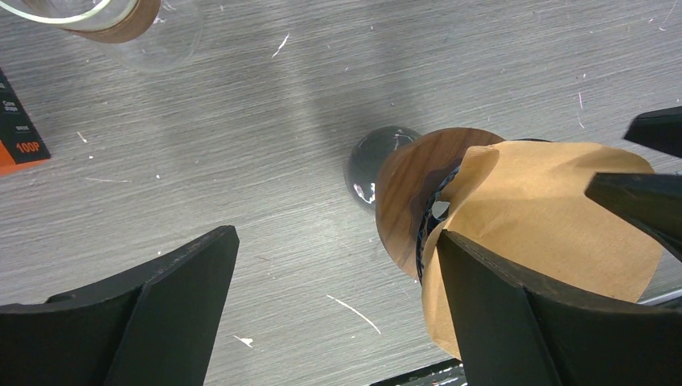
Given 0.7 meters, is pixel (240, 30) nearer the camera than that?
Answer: Yes
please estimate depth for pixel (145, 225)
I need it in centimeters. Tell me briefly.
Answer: Pixel (145, 225) has a depth from the camera of 31.8 centimeters.
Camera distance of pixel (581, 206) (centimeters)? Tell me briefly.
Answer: Pixel (581, 206) is at a depth of 14.9 centimeters.
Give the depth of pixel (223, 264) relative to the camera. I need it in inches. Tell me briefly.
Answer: The depth of pixel (223, 264) is 5.3 inches.
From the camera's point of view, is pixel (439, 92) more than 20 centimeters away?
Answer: Yes
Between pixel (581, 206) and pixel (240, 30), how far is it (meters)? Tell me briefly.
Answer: The segment joining pixel (240, 30) and pixel (581, 206) has a length of 0.280 meters.
